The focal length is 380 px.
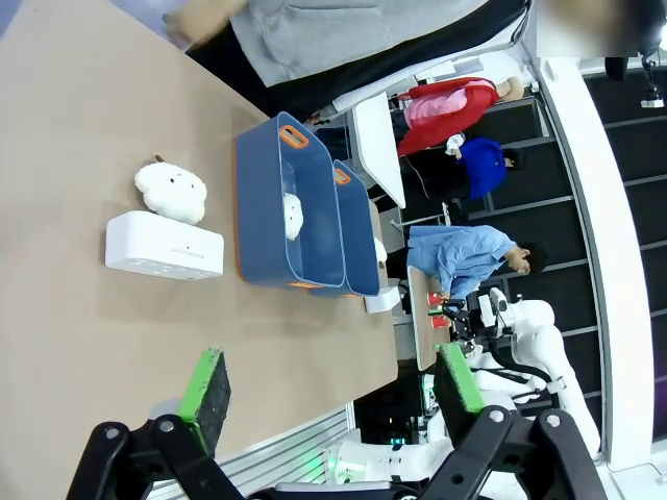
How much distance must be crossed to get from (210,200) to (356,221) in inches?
17.46

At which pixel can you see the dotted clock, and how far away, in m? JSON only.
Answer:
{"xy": [165, 245], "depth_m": 0.353}

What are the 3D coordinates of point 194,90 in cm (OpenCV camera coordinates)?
(-21.5, -25.7, 52.2)

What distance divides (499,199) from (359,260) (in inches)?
152.26

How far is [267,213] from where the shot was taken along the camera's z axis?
54.1 centimetres

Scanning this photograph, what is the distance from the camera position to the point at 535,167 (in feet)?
13.177

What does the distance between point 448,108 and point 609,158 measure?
8.585ft

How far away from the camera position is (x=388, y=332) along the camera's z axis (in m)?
1.168

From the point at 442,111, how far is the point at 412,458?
211.5cm

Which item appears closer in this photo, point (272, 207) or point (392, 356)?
point (272, 207)

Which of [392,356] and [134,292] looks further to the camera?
[392,356]

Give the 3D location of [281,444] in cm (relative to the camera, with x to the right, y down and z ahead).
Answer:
(-11.8, 43.3, 78.9)

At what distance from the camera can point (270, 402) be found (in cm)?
57.6

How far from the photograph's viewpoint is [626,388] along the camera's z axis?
2.901 meters

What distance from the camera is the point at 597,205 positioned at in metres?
3.400

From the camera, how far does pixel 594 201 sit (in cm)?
342.1

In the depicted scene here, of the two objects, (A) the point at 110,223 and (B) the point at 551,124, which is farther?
(B) the point at 551,124

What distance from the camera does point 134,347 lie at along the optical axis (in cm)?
37.1
